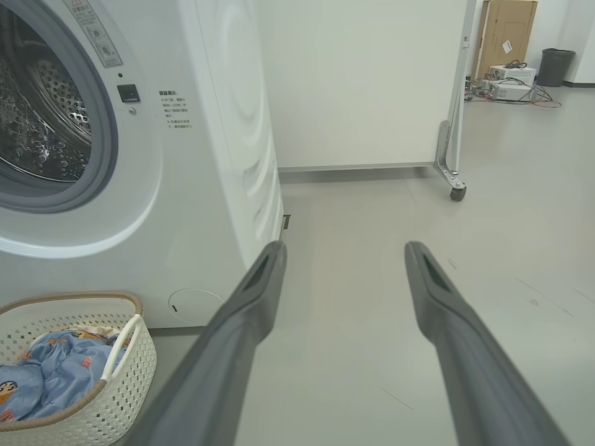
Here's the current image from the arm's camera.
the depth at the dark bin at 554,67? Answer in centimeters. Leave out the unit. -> 247.9
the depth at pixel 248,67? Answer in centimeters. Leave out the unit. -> 64.3
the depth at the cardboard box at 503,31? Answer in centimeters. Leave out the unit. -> 254.5
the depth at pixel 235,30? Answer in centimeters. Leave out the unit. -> 54.8
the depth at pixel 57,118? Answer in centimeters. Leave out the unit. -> 77.1
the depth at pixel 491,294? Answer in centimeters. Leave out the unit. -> 66.6
